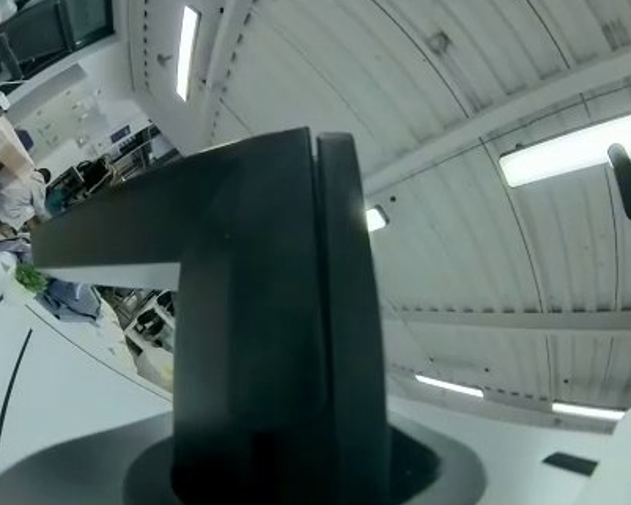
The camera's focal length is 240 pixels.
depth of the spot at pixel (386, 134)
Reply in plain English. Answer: I'd say 1.91 m.
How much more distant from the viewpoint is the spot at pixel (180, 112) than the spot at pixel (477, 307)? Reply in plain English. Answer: Approximately 0.93 m.
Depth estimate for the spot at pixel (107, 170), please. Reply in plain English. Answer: It's about 4.04 m away.
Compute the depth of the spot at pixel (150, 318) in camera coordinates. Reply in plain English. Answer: About 2.48 m from the camera.
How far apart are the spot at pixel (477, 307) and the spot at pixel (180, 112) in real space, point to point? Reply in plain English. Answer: I'd say 5.23 m.
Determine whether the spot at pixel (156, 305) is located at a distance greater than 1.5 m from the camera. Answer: yes
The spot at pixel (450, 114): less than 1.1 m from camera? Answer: no
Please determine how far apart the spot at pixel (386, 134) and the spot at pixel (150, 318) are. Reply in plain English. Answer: Estimated: 3.23 m.
